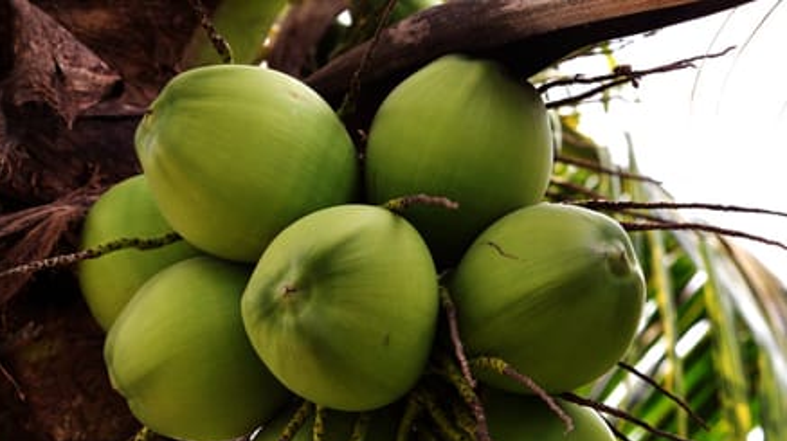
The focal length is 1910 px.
Before I do anything, I need to know how wide the green coconut at (242, 155) is.
1. 1.2 ft
2. 0.6 ft
3. 2.6 ft
-> 2
Please estimate how far the green coconut at (242, 155) lies from the thin brown branch at (663, 434).
1. 6.3 ft
2. 1.6 ft
3. 3.2 ft
4. 12.5 ft
-> 2
How far is the thin brown branch at (663, 434) from where the picture was taken?
1. 1.5 ft
2. 6.1 ft
3. 3.0 ft
-> 2
Give me the depth of the green coconut at (242, 155).
1. 4.1 ft
2. 5.9 ft
-> 2
